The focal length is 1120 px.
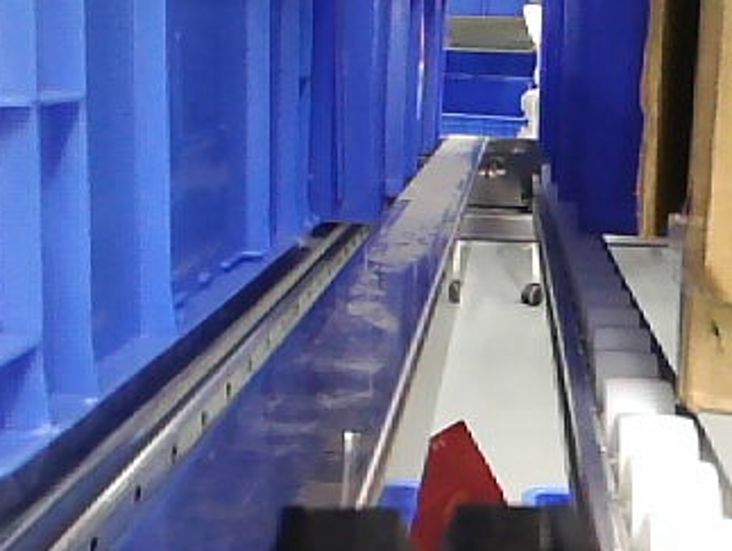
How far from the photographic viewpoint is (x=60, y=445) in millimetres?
302

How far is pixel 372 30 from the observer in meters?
0.61

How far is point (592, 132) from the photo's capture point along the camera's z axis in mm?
637

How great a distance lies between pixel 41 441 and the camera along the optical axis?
0.26 m

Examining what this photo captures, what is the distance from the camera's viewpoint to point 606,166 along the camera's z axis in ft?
2.08

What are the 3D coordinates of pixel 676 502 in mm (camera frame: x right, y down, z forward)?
(79, 58, 282)

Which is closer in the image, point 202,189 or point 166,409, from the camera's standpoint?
point 166,409

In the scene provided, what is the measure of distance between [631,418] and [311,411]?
0.09 m

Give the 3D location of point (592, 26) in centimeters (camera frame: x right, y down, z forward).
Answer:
(12.6, -13.9, 61.8)

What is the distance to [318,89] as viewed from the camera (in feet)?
2.00

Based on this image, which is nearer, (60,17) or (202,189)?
(60,17)

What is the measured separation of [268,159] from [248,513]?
23.6 centimetres

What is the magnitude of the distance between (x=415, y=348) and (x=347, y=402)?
0.09 meters

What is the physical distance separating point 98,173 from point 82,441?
7.4cm

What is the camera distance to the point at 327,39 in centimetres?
61.0

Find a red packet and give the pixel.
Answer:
(452, 468)

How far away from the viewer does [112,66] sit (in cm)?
31.0

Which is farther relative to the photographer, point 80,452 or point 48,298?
point 80,452
